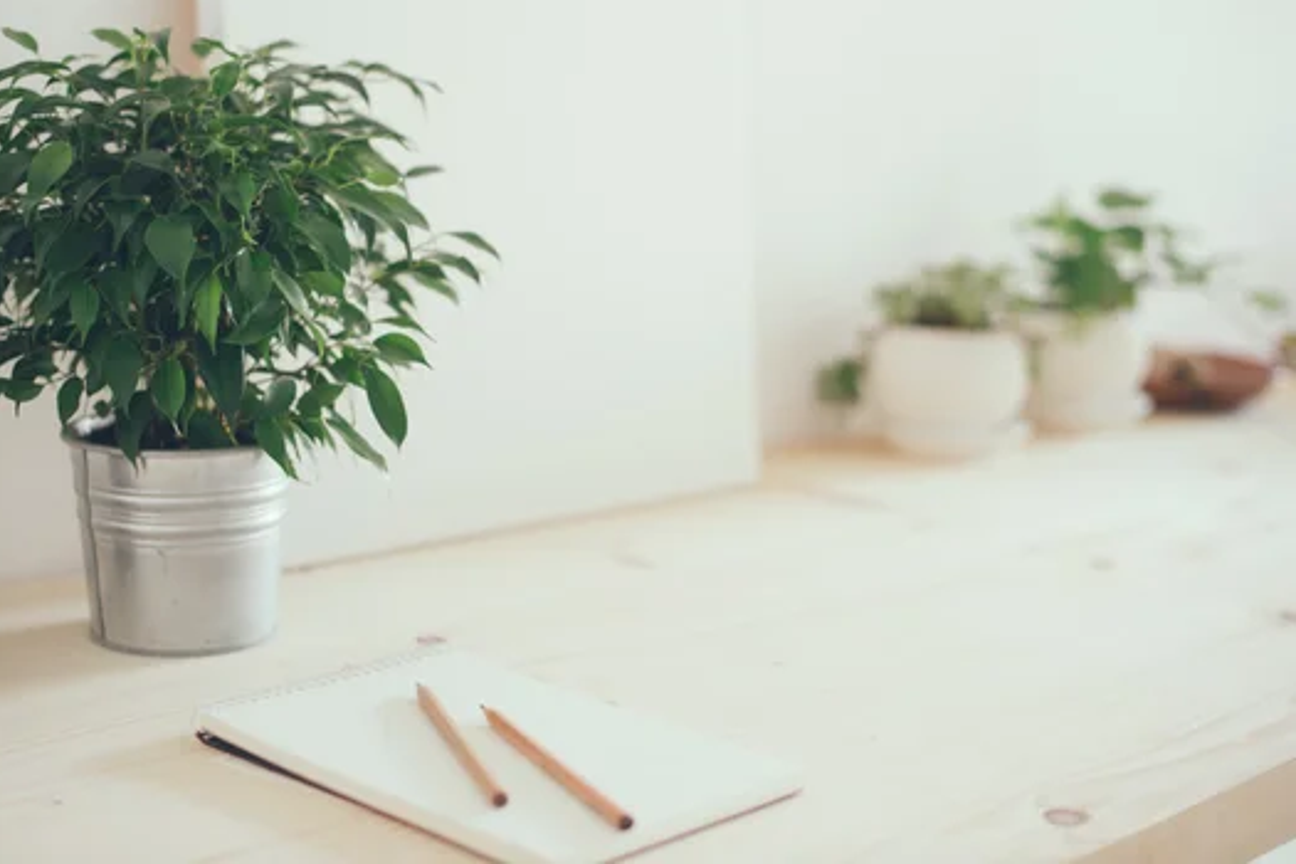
Prompt: how wide is the galvanized planter, more than 0.3 metres? Write 1 for yes and 0 for no.
Response: 0

Prompt: Can you estimate how wide the white ceramic pot at pixel <949, 391> actually is (m)? Tell me briefly.
Response: Roughly 0.13 metres.

Prompt: the wooden pencil at pixel <559, 771> vs the white ceramic pot at pixel <949, 391>, which is further away
Tell me briefly.
Response: The white ceramic pot.

